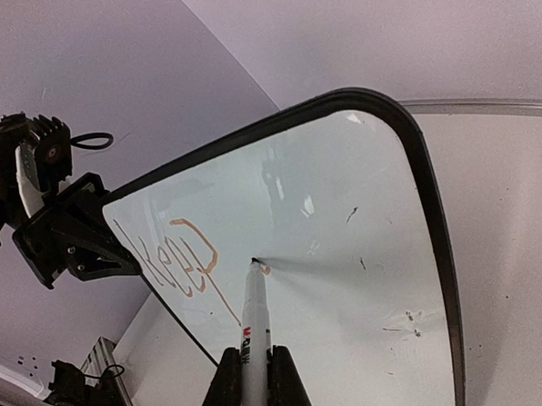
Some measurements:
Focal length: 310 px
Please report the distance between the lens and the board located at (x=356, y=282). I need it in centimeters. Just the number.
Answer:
12
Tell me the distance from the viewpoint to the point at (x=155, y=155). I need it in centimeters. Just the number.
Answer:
67
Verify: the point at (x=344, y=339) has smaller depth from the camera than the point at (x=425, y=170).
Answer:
No.
